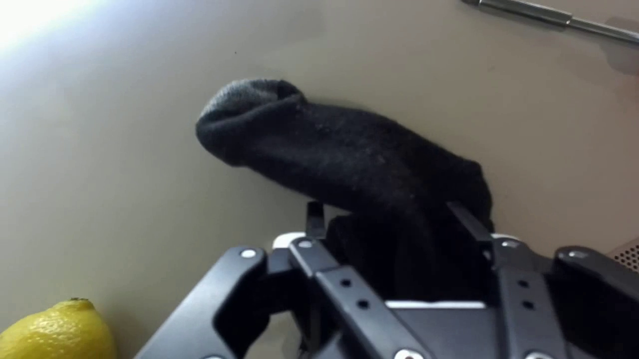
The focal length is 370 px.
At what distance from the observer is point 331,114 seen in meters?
0.197

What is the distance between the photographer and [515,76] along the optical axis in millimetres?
216

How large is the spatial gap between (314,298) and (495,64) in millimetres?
190

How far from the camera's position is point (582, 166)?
0.658ft

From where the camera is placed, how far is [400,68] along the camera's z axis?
22.8 centimetres

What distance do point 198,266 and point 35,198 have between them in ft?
0.405

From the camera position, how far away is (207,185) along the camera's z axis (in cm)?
22.9

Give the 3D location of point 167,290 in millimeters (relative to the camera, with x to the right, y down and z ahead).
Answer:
(-92, 66, 219)

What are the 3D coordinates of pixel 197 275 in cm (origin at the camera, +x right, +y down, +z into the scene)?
(-7.4, 5.6, 21.9)

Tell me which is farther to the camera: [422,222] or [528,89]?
[528,89]

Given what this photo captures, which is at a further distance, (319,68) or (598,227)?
(319,68)

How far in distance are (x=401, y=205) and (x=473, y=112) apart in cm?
9.1

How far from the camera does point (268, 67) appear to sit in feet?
0.788

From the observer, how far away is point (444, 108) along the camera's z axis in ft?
0.718

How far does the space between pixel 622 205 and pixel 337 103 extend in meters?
0.164

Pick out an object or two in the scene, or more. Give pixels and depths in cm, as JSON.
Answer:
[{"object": "black fabric sock", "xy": [344, 155], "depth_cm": 17.9}]

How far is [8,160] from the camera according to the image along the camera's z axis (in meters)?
0.251

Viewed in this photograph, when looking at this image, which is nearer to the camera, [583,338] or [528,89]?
[583,338]
